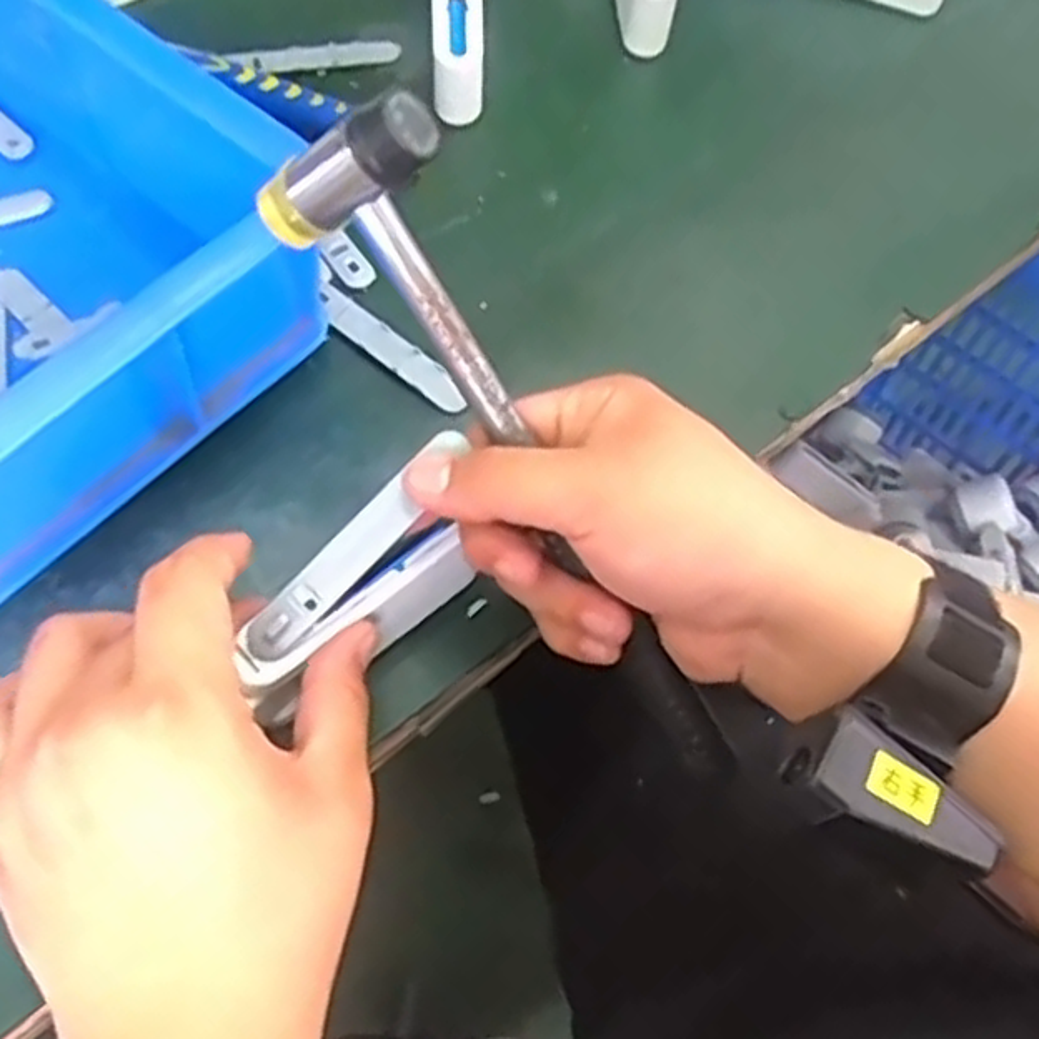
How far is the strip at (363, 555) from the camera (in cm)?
34.0
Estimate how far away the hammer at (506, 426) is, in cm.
33.7
